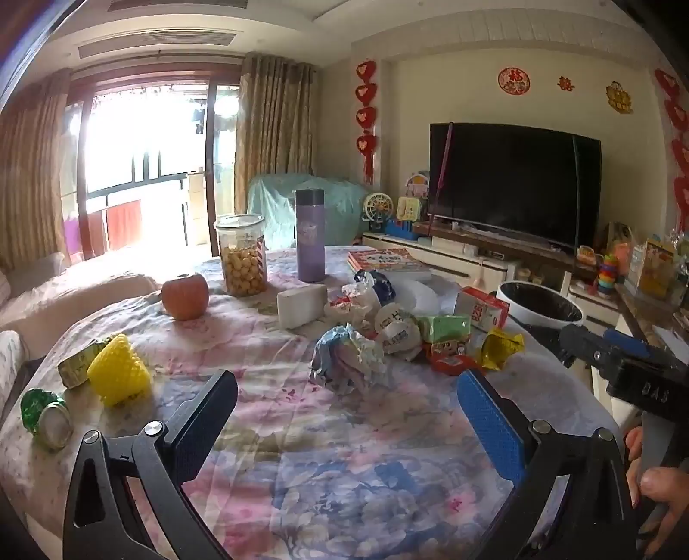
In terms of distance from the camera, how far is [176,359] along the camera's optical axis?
308 millimetres

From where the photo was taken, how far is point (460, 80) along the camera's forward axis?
1391mm

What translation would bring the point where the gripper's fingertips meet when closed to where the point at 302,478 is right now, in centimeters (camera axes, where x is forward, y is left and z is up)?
(4.8, 3.7, -11.3)

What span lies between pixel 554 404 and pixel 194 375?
438mm

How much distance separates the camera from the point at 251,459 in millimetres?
190

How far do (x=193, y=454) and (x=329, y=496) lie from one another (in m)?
0.148

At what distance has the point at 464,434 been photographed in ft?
0.703

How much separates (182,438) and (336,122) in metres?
2.786

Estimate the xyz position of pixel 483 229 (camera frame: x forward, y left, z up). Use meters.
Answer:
(1.572, -0.885, 0.434)

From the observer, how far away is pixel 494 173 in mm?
1396

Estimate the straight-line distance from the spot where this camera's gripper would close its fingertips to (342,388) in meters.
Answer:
0.158

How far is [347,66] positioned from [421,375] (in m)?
2.821

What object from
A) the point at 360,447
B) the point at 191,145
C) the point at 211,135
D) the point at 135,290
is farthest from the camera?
the point at 191,145

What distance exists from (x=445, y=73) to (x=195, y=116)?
2445 millimetres

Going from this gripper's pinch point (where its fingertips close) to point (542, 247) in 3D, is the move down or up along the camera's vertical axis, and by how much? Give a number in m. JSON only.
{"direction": "up", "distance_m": 0.323}

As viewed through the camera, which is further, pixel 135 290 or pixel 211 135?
pixel 211 135

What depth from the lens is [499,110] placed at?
132.2cm

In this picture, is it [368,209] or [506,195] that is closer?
[506,195]

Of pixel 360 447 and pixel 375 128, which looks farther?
pixel 375 128

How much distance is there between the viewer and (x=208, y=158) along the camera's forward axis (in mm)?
1859

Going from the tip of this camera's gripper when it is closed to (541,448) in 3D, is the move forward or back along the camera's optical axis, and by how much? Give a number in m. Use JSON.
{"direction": "back", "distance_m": 0.079}

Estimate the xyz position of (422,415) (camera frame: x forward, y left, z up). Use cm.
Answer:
(24.5, -7.4, -12.0)

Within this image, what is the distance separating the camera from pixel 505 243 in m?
1.335

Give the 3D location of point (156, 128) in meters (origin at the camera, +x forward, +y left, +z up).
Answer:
(1.921, 2.088, 1.819)

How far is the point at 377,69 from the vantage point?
1.669 metres

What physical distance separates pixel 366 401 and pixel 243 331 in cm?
22.3

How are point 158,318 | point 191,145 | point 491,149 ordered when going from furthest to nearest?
point 191,145 → point 491,149 → point 158,318
